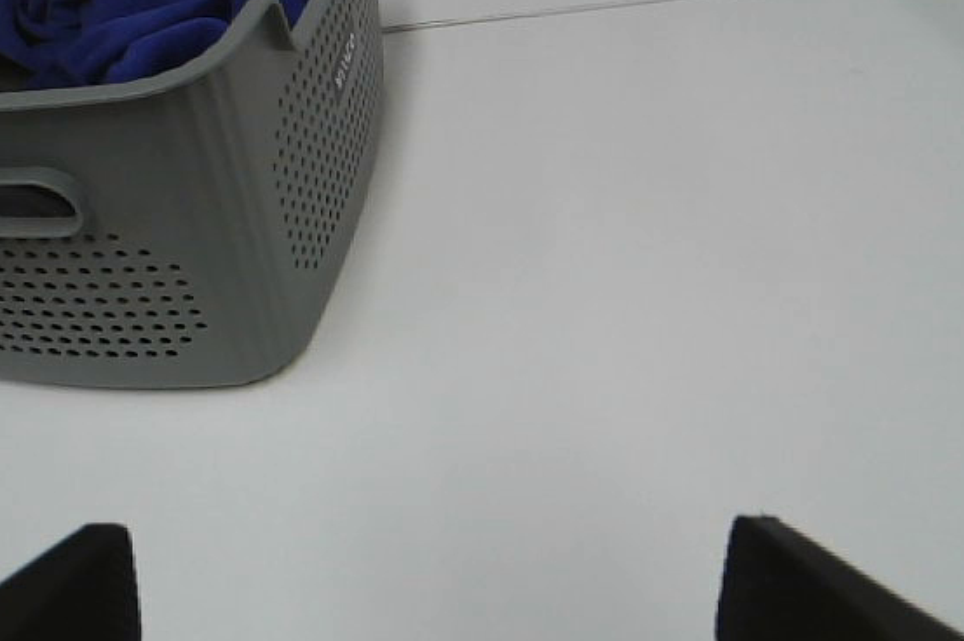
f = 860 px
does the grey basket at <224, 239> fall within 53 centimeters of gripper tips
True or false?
true
